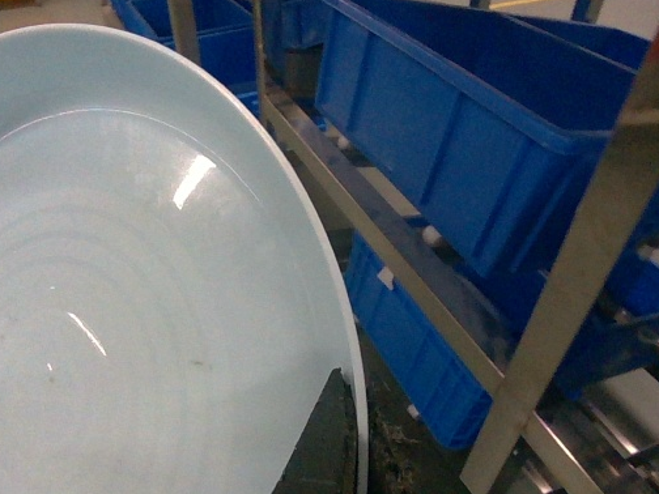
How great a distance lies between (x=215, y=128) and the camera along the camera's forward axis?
112mm

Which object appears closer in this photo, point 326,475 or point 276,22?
point 326,475

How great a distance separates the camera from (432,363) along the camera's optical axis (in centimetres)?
85.7

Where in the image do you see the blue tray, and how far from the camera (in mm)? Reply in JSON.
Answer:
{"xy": [421, 350], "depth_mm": 879}

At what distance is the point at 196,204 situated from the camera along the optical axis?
0.120 m

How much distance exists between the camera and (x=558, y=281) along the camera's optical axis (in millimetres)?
380

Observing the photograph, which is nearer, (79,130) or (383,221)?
(79,130)

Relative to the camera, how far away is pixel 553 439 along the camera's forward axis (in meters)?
0.433

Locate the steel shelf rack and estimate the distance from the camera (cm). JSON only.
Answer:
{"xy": [402, 258], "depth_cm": 59.2}

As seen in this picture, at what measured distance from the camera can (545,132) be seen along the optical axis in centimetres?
45.5

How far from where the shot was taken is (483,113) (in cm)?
52.2

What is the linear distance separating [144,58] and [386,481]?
0.317 ft

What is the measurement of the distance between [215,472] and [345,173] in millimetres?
623

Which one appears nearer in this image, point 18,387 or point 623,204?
point 18,387

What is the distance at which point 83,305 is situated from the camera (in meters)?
0.132

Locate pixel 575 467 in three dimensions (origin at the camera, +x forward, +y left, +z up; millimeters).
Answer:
(416, -195, -175)

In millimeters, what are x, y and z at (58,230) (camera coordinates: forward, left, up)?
(135, 72, 4)

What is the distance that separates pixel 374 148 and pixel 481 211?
21.5 cm

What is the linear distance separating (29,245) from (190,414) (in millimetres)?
65
